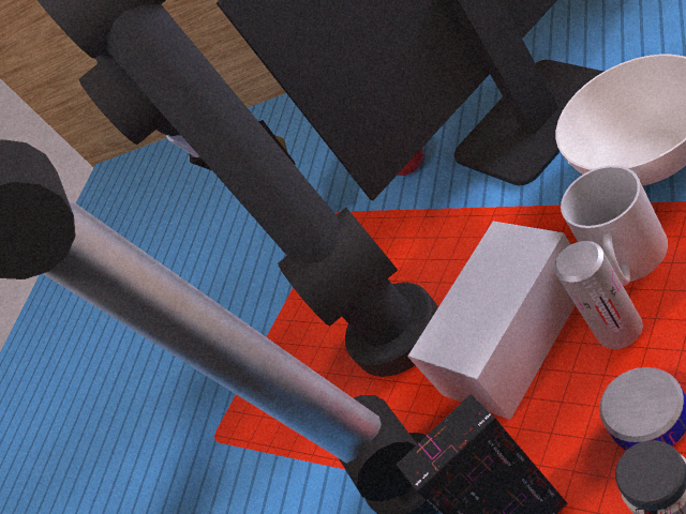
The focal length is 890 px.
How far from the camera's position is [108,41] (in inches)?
36.66

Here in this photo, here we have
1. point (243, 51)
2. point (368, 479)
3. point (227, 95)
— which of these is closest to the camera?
point (368, 479)

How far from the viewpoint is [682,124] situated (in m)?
1.118

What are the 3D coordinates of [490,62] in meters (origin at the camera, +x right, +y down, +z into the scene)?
(0.197, -0.260, 1.184)

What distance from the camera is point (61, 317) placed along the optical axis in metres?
1.680

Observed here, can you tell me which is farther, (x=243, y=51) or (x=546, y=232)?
(x=243, y=51)

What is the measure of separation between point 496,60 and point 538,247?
0.305 metres

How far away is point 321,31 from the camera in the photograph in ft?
3.458

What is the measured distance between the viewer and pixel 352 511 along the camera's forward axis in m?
1.032

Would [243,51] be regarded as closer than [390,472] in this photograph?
No

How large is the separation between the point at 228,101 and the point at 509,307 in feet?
1.245

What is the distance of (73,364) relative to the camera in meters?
1.555

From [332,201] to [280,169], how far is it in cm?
44.7

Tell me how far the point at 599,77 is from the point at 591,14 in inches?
10.89

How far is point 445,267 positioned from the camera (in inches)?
47.34

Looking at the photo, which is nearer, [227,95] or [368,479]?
[368,479]

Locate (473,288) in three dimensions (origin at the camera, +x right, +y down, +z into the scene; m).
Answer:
(0.150, 0.036, 1.022)

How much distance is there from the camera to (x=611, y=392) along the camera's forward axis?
89.9 centimetres

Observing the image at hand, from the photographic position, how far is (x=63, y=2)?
89.2 cm

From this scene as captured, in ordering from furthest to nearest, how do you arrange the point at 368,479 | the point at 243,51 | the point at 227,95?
the point at 243,51, the point at 227,95, the point at 368,479

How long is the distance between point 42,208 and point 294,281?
0.426m

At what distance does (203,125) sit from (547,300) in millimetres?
426

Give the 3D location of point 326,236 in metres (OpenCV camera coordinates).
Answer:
(-0.019, -0.024, 1.027)
